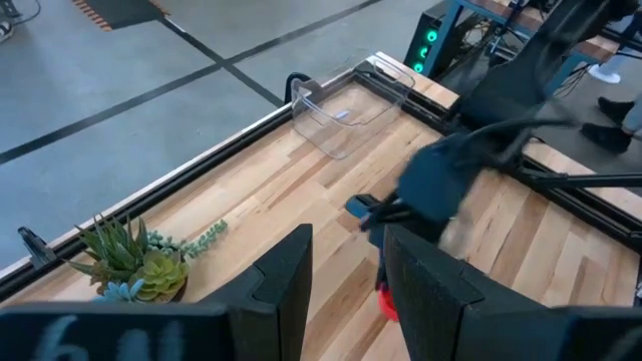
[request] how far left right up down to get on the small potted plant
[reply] 24.1cm to the left; 18.4cm down
